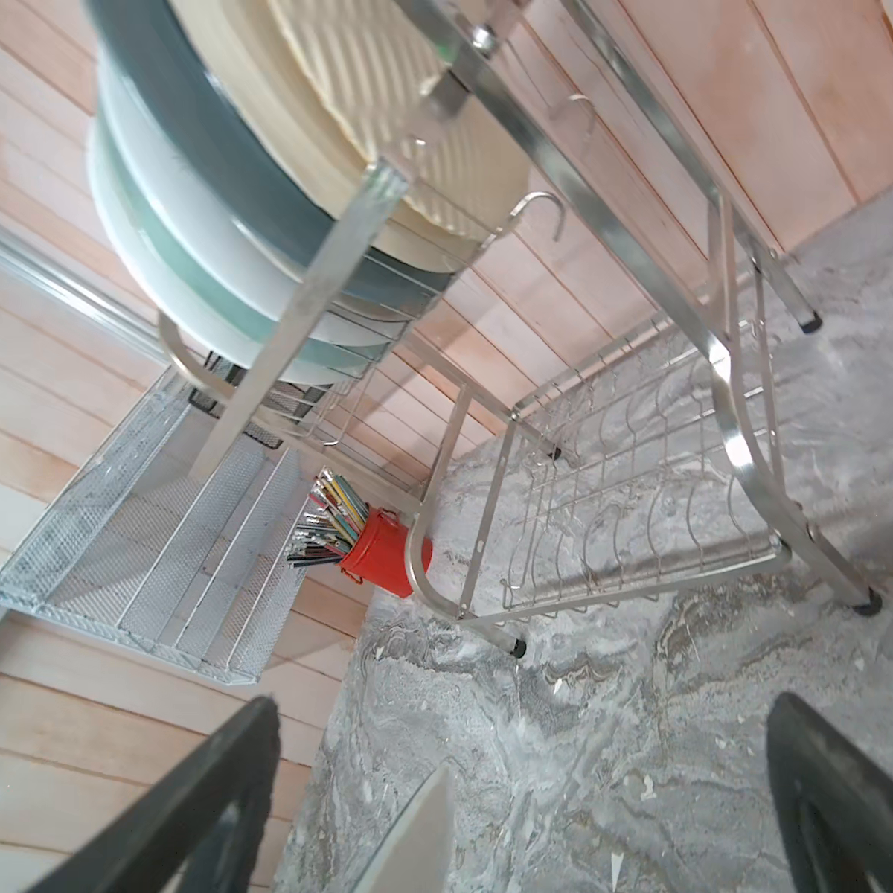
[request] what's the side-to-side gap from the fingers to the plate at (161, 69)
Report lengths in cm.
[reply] 11.9cm left
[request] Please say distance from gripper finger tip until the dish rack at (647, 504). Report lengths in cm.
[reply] 39.6cm
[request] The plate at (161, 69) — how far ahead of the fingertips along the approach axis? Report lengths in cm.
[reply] 14.4cm
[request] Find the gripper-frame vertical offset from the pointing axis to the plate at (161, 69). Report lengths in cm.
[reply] 11.6cm up
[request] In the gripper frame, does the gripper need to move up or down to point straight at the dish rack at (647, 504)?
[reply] down
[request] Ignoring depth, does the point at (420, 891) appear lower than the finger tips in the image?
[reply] yes
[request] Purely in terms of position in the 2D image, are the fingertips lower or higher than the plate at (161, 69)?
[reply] lower
